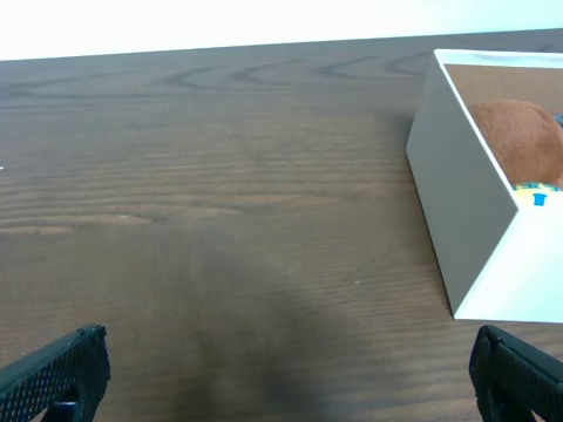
Question: In this picture, how far from the camera is the point at (508, 344)? (in centimetres) Format: JSON
Answer: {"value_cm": 8.1}

Question: What distance separates the plush at (522, 138) from the container at (494, 235)? (in centimetres) Format: JSON
Answer: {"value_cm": 9.7}

Question: Which is the closer of the two, the container at (494, 235) or the point at (38, 322)? Format: JSON
Answer: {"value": "container at (494, 235)"}

Question: Distance, the point at (112, 211) to the point at (377, 122)? (in centimetres) Format: JSON
Answer: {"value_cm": 28.2}

Question: How far into the scene is the point at (549, 198), counting from the camera? (in centimetres) Format: JSON
Answer: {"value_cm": 21.3}

Question: How far off is the point at (509, 295) from whoever took this picture? (in centimetres) Format: JSON
Answer: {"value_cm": 22.6}

Question: For this image, determine the depth of the plush at (522, 138). (in centimetres) Format: JSON
Answer: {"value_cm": 25.2}

Question: Between the point at (361, 272) and the point at (377, 122), what's closest to the camera? Format: JSON
Answer: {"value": "point at (361, 272)"}

